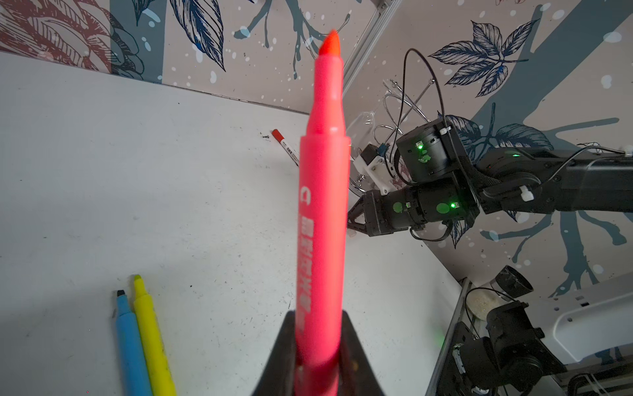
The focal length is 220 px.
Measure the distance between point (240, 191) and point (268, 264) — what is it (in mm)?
138

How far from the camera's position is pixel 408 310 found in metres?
0.436

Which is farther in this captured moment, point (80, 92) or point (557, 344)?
point (80, 92)

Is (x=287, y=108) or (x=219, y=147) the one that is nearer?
(x=219, y=147)

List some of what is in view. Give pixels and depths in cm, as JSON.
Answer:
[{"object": "white pen", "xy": [287, 147], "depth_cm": 57.3}, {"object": "yellow pen", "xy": [151, 336], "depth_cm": 20.6}, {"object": "blue pen", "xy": [130, 342], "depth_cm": 19.6}, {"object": "pink-red pen", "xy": [321, 205], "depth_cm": 6.0}]

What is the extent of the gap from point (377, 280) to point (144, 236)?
0.393 metres

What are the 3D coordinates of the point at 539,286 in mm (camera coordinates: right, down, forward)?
(561, 217, 556)

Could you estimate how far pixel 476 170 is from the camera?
26.9 centimetres

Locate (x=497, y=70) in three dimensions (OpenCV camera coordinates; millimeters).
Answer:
(452, -284, 553)

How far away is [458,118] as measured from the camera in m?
0.621

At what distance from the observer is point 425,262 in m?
0.594

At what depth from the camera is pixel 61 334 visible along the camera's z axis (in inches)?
7.33

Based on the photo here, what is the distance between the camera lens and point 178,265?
269 millimetres

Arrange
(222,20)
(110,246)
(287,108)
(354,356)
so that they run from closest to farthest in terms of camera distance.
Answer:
(354,356)
(110,246)
(222,20)
(287,108)

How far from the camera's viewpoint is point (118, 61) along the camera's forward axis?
44.6 centimetres

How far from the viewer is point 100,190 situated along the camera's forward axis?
0.277m

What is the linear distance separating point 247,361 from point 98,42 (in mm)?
568

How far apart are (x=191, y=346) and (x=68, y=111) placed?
359mm
